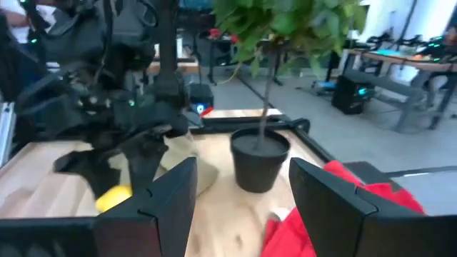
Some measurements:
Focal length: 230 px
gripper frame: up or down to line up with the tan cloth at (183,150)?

down

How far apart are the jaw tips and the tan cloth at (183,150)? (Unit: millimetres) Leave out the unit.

425

